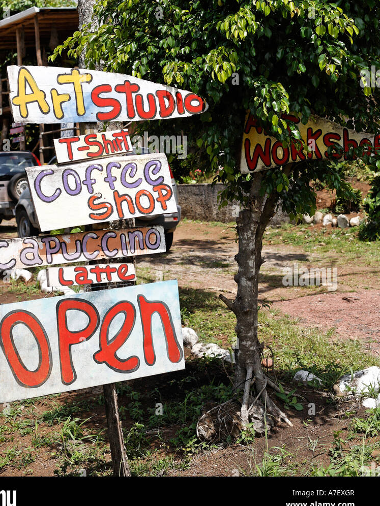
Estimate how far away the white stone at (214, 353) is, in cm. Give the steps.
Endpoints: (190, 352), (232, 358)
Actual size ≈ 41.1 cm
Size in pixels = √((232 - 190)² + (358 - 352)²) = 42 px
Focal length ≈ 570 px
Distance from the camera = focal length · actual size / size in pixels = 570 · 41.1 / 42 = 557.8 cm
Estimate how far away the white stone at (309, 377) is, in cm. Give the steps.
Endpoints: (294, 374), (321, 382)
Actual size ≈ 24.6 cm
Size in pixels = √((321 - 294)² + (382 - 374)²) = 28 px
Distance from the camera = focal length · actual size / size in pixels = 570 · 24.6 / 28 = 500.8 cm
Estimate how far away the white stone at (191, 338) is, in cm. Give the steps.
Endpoints: (189, 327), (189, 348)
Actual size ≈ 20.9 cm
Size in pixels = 348 - 327 = 21 px
Distance from the camera = focal length · actual size / size in pixels = 570 · 20.9 / 21 = 567.3 cm
